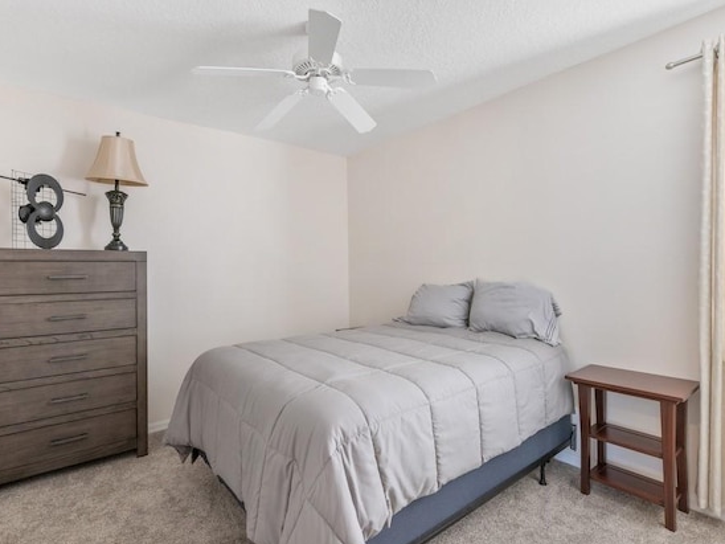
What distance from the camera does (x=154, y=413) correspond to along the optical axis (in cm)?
315

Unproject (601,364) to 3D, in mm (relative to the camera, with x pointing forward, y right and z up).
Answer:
(2335, 1418, -549)

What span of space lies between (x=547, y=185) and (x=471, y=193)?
601 mm

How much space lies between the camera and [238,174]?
360 centimetres

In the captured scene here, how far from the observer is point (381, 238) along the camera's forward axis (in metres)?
3.93

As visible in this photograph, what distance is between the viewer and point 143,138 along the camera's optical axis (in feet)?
10.2

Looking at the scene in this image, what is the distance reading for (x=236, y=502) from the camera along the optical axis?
2.05 metres

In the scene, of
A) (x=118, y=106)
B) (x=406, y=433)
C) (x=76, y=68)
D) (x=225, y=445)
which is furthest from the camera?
(x=118, y=106)

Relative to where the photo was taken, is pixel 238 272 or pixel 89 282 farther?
pixel 238 272

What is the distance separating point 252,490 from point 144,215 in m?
2.40

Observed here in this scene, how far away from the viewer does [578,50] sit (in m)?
2.28

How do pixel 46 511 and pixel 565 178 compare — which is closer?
pixel 46 511

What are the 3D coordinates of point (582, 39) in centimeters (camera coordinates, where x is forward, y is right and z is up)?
(216, 120, 127)

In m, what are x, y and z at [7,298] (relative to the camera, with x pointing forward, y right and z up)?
(2.22, -1.95, -0.15)

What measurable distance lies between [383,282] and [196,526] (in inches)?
99.2

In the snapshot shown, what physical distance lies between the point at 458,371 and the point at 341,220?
2822 millimetres

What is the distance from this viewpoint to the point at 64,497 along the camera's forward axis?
2.17 m

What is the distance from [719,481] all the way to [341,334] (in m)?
2.08

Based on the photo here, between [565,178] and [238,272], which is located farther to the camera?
[238,272]

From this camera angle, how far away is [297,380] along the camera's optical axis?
1665mm

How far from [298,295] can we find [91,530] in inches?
94.5

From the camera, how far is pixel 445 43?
7.08 feet

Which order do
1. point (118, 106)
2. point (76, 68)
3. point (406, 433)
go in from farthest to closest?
point (118, 106) > point (76, 68) > point (406, 433)
